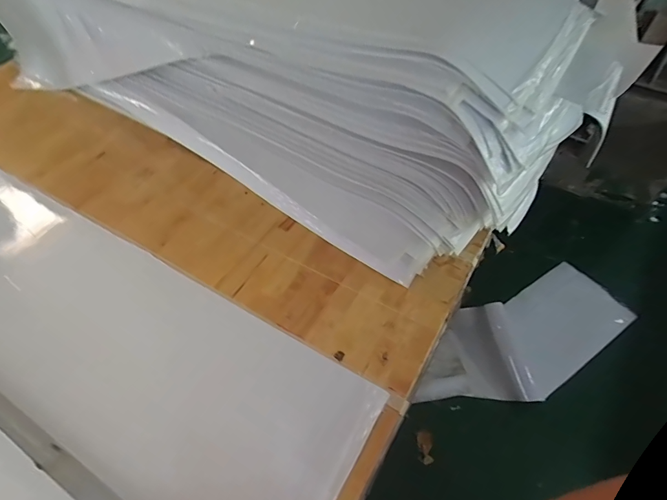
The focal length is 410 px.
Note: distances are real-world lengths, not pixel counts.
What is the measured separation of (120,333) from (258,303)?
228 millimetres

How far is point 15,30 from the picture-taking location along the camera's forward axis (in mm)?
1131

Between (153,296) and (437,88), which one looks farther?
(153,296)

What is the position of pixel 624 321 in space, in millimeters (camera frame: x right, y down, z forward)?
(1175, 289, 1645)

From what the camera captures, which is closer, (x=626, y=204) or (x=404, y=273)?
(x=404, y=273)

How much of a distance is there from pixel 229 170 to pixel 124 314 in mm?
402

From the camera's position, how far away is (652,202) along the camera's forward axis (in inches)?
85.43

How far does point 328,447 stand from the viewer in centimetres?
58.9

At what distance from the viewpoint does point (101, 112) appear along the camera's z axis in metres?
1.218

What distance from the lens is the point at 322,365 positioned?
2.177ft

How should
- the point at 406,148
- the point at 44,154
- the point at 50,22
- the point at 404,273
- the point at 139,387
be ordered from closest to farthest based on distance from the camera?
1. the point at 139,387
2. the point at 406,148
3. the point at 404,273
4. the point at 50,22
5. the point at 44,154

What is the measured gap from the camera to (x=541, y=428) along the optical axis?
133.9 cm

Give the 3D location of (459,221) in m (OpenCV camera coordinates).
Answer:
(0.225, -0.051, 0.728)

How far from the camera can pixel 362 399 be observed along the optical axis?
63.1 centimetres

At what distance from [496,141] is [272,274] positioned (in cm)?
44.7

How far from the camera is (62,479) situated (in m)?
0.540

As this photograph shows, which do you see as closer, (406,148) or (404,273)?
(406,148)

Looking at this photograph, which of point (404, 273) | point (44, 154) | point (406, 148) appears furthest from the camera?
point (44, 154)

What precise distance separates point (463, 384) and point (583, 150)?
2.800ft

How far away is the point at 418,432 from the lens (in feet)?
4.342

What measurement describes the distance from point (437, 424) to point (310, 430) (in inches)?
34.75

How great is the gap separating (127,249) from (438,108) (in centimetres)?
63.7

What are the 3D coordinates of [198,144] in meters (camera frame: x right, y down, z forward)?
(-0.323, -0.252, 0.971)
